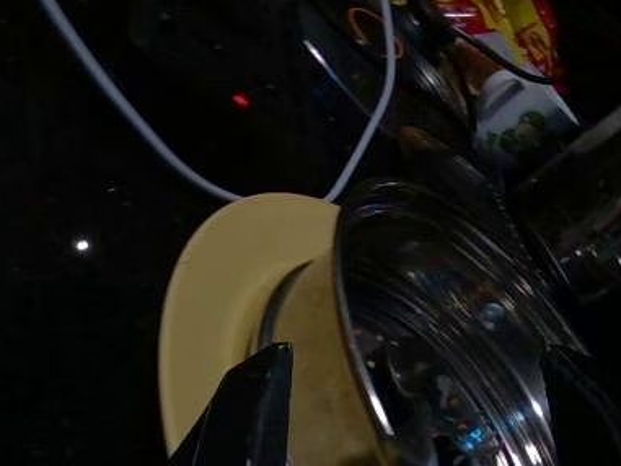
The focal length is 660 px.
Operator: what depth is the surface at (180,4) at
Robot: Around 25.6cm.
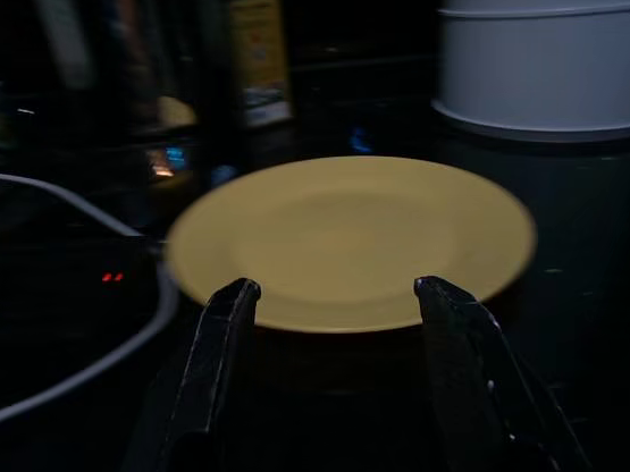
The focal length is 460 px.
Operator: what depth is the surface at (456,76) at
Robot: Around 45.4cm.
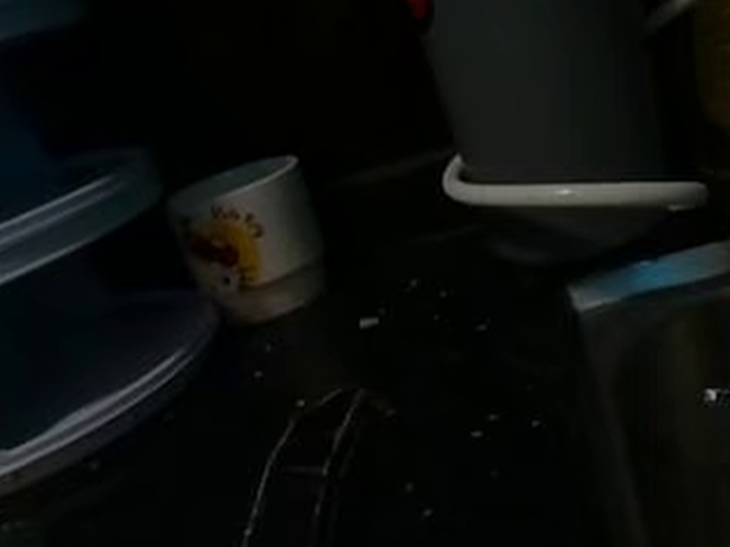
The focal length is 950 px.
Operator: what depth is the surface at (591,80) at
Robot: Around 44.3cm.
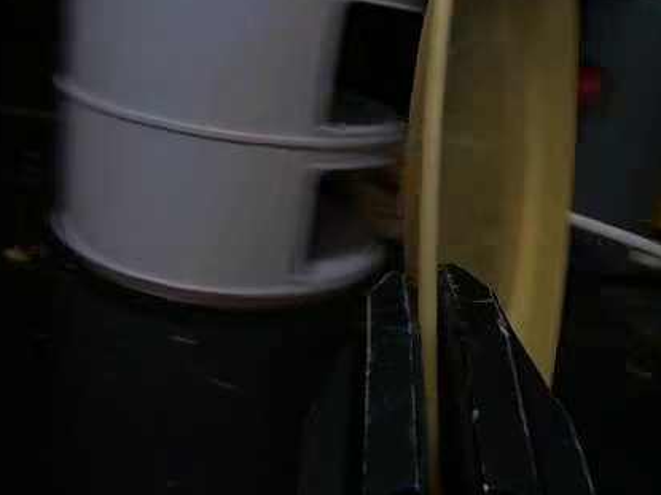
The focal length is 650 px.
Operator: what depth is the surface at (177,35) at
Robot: Around 33.4cm.
